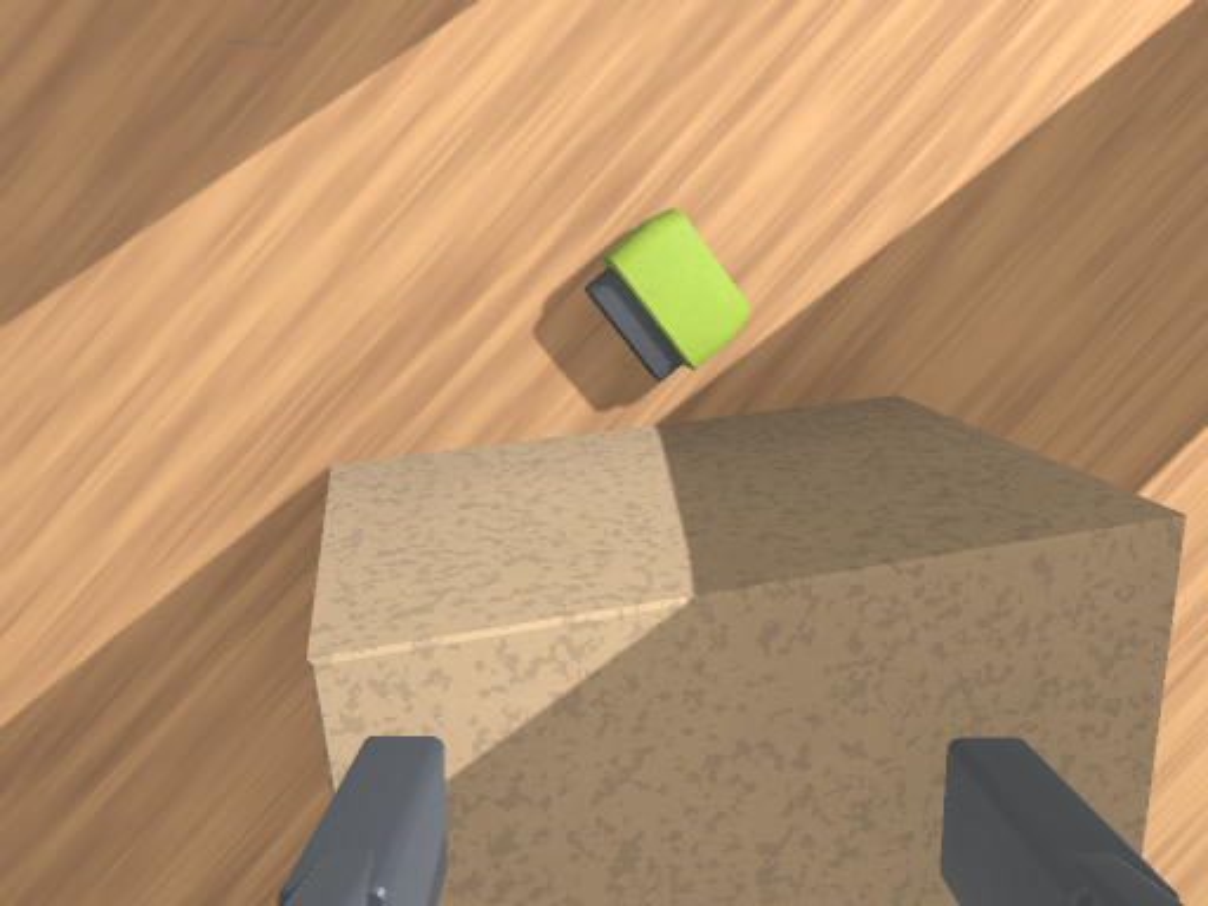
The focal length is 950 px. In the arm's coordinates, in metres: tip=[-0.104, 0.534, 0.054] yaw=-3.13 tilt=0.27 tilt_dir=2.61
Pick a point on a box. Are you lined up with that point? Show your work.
Box: pixel (739, 647)
Spot straight below the gripper: (654, 730)
Error right in the picture ≈ 0.013 m
Error up in the picture ≈ 0.012 m
Picture right, in the arm's axes = (cos(yaw), sin(yaw)) = (cos(-3.13), sin(-3.13)) = (-1.000, -0.012)
Picture up, in the arm's axes = (-sin(yaw), cos(yaw)) = (0.012, -1.000)
Move = error right * picture right + error up * picture up = 0.013 * (-1.000, -0.012) + 0.012 * (0.012, -1.000) = (-0.013, -0.012) m
New position = tip + move = (-0.104, 0.534) + (-0.013, -0.012) = (-0.117, 0.522) m
Distance to move = sqrt((-0.013)^2 + (-0.012)^2) = 0.018 m
Lined up (within 0.02 m)? 0.018 < 0.02, so yes
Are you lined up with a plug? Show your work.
Plug: pixel (668, 296)
Spot straight below the gripper: (654, 730)
Error right in the picture ≈ 0.026 m
Error up in the picture ≈ 0.054 m
Picture right, in the arm's axes = (cos(yaw), sin(yaw)) = (cos(-3.13), sin(-3.13)) = (-1.000, -0.012)
Picture up, in the arm's axes = (-sin(yaw), cos(yaw)) = (0.012, -1.000)
Move = error right * picture right + error up * picture up = 0.026 * (-1.000, -0.012) + 0.054 * (0.012, -1.000) = (-0.025, -0.054) m
New position = tip + move = (-0.104, 0.534) + (-0.025, -0.054) = (-0.129, 0.480) m
Distance to move = sqrt((-0.025)^2 + (-0.054)^2) = 0.060 m
Lined up (within 0.02 m)? 0.060 >= 0.02, so no
